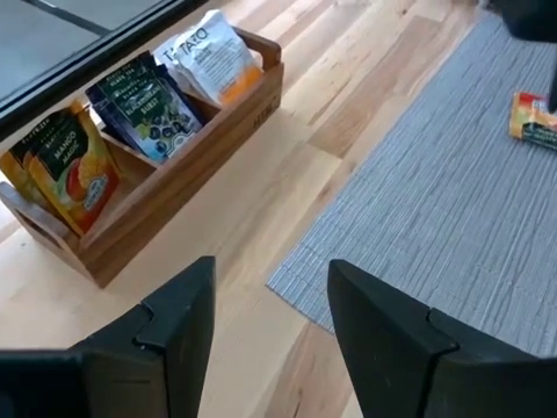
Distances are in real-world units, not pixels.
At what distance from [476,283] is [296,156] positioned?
173 mm

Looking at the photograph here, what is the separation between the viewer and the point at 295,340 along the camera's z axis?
245 millimetres

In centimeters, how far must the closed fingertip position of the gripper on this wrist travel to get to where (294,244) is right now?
17.9

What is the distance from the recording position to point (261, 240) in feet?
0.94

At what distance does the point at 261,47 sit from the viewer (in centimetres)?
33.7

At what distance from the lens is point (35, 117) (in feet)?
1.15

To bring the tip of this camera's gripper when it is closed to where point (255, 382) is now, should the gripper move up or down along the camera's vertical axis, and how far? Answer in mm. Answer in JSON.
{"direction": "down", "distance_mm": 86}

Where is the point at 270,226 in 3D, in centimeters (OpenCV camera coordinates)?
(-0.7, 1.4, 29.6)

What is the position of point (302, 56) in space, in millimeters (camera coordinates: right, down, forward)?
(26, -176, 438)

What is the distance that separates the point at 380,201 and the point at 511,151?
5.71 inches

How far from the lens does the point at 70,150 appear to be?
0.24 meters

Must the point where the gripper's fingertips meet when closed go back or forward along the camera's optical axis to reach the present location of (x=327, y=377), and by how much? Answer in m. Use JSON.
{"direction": "forward", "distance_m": 0.124}

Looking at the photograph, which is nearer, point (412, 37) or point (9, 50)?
point (412, 37)

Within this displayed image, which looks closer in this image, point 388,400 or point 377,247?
point 388,400

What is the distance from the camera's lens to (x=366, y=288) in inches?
3.39

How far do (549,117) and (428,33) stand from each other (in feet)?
0.59

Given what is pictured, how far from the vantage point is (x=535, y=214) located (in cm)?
32.0

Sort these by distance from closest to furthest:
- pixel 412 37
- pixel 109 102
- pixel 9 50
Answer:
pixel 109 102 < pixel 412 37 < pixel 9 50

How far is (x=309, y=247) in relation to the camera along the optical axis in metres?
0.29

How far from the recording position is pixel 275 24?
1.569 feet

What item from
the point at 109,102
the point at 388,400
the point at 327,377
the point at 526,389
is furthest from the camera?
the point at 109,102

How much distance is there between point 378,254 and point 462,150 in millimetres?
147

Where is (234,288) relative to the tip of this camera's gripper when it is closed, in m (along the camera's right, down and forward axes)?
(-0.031, 0.036, 0.154)

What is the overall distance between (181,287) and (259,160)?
0.861 feet

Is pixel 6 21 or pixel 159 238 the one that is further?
pixel 6 21

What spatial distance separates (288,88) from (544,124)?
0.25 meters

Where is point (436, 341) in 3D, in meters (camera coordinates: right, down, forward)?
(0.026, 0.022, 0.064)
